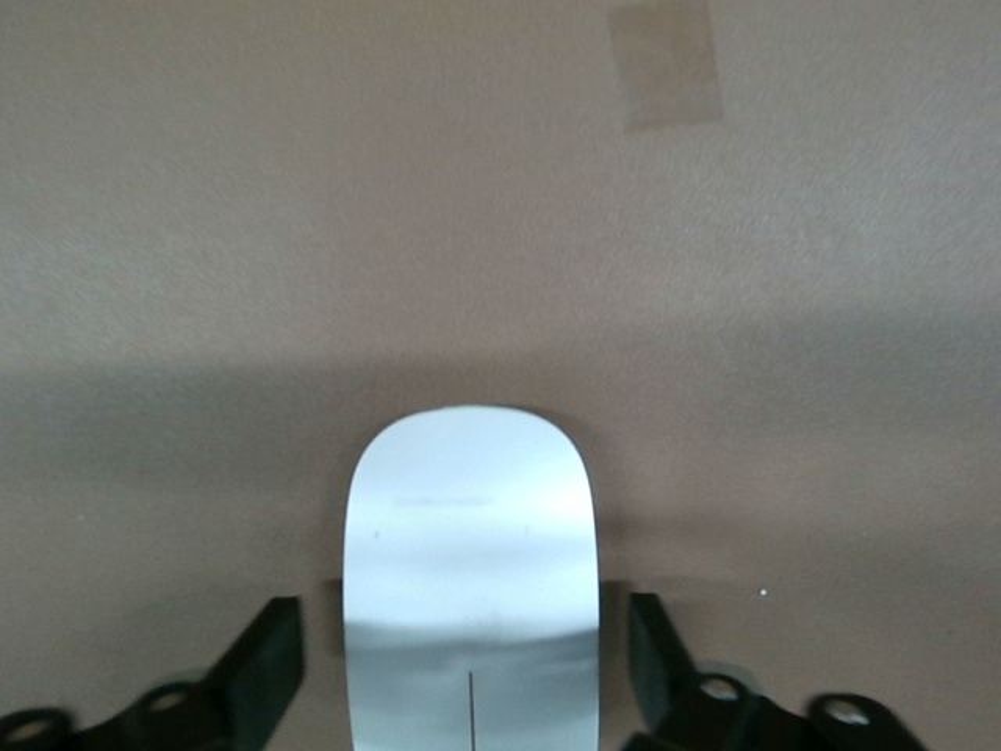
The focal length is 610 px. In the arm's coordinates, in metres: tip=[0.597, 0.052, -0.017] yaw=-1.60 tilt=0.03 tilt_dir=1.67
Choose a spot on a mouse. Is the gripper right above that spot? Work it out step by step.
Mouse: at (470, 549)
Where the gripper would land: (467, 611)
Error right in the image ≈ 0.003 m
Error up in the image ≈ 0.027 m
Image right, in the arm's axes = (cos(yaw), sin(yaw)) = (cos(-1.60), sin(-1.60)) = (-0.029, -1.000)
Image up, in the arm's axes = (-sin(yaw), cos(yaw)) = (1.000, -0.029)
Move = error right × image right + error up × image up = 0.003 × (-0.029, -1.000) + 0.027 × (1.000, -0.029) = (0.027, -0.004) m
Goal = tip + move = (0.597, 0.052) + (0.027, -0.004) = (0.624, 0.048) m
Length of the move = √(0.027² + (-0.004)²) = 0.027 m
Lined up (within 0.02 m)? 0.027 ≥ 0.02, so no
